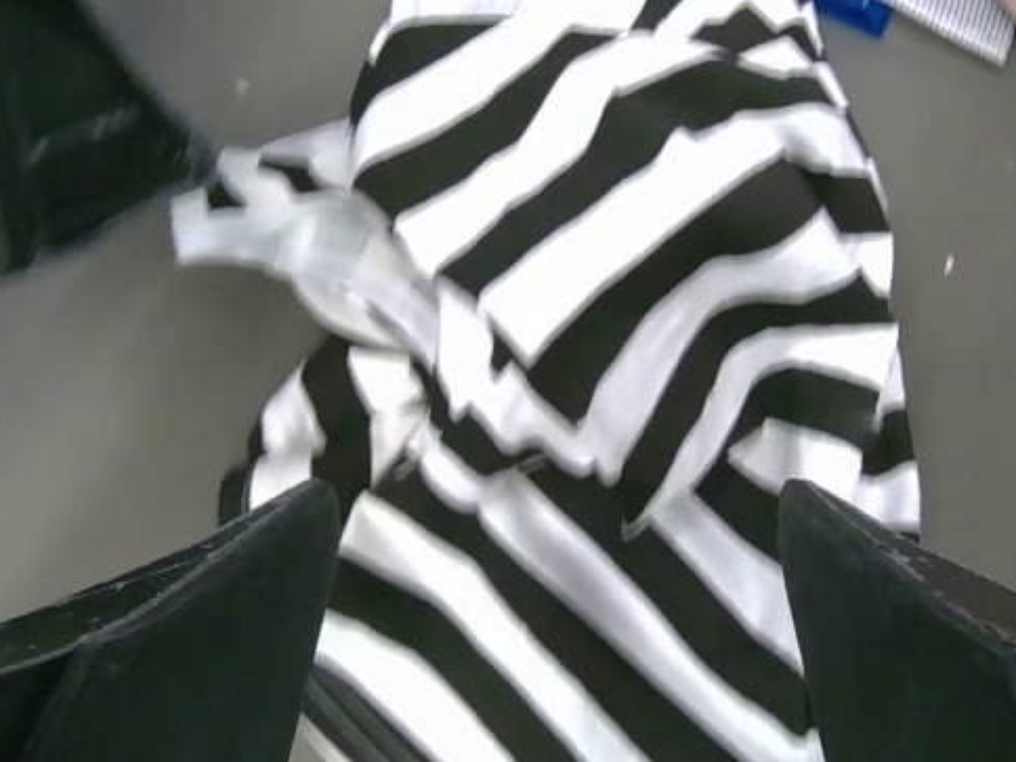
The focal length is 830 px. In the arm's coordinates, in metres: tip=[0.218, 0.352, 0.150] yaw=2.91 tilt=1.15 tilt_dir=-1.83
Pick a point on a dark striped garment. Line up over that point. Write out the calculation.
Dark striped garment: pixel (603, 297)
Spot straight below the gripper: (542, 545)
Gap right in the picture ≈ 0.011 m
Gap up in the picture ≈ 0.049 m
Picture right, in the arm's axes = (cos(yaw), sin(yaw)) = (cos(2.91), sin(2.91)) = (-0.973, 0.230)
Picture up, in the arm's axes = (-sin(yaw), cos(yaw)) = (-0.230, -0.973)
Move = gap right * picture right + gap up * picture up = 0.011 * (-0.973, 0.230) + 0.049 * (-0.230, -0.973) = (-0.022, -0.045) m
New position = tip + move = (0.218, 0.352) + (-0.022, -0.045) = (0.196, 0.307) m
Length of the move = sqrt((-0.022)^2 + (-0.045)^2) = 0.050 m
Already lined up (within 0.02 m)? 0.050 >= 0.02, so no
